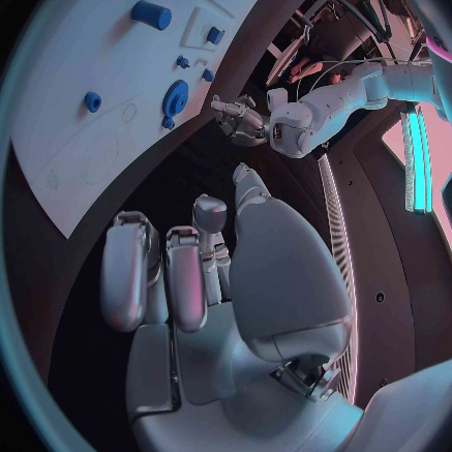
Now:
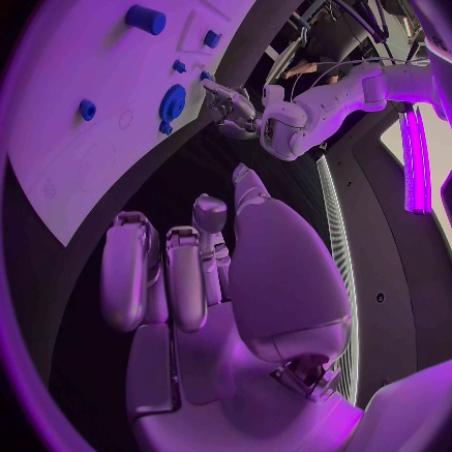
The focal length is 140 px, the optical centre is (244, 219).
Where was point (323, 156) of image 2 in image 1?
[324, 155]
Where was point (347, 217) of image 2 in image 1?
[347, 217]
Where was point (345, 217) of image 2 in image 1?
[346, 217]
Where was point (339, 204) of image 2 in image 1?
[340, 203]
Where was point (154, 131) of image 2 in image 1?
[157, 126]
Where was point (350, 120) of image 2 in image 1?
[352, 119]
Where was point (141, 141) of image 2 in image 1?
[143, 135]
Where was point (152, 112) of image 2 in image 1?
[155, 106]
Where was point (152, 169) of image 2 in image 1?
[154, 164]
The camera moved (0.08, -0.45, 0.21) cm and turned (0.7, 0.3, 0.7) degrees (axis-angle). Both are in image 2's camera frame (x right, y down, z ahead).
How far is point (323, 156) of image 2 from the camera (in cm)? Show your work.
Match in image 1: (324, 155)
Lens distortion: too large to triangulate
Depth ≈ 258.8 cm
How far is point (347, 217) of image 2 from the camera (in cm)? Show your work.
Match in image 1: (347, 217)
Lens distortion: too large to triangulate
Depth ≈ 153.9 cm
